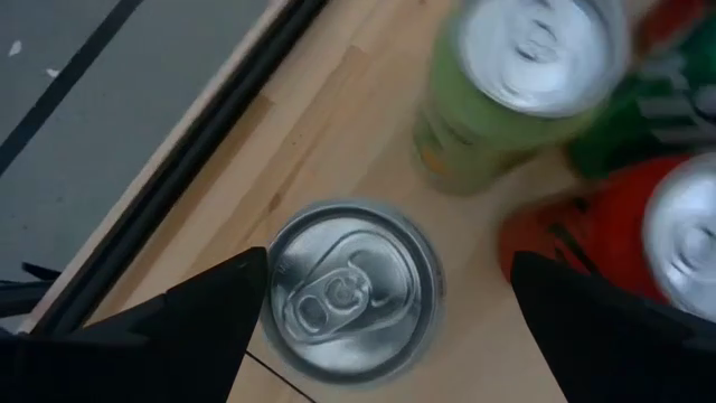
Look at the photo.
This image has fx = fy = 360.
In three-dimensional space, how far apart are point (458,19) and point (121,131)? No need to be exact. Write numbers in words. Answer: Forty-one inches
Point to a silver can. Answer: (352,293)
